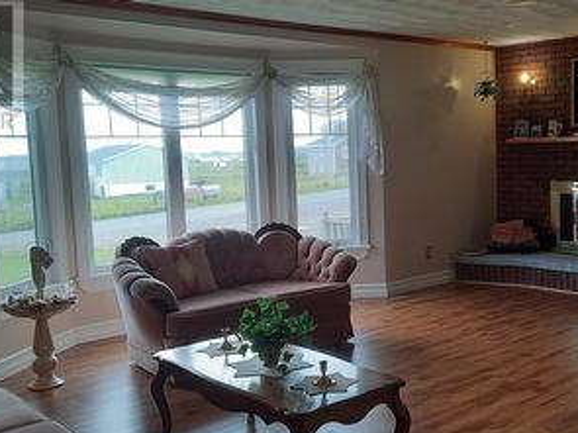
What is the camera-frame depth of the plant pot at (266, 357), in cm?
307.8
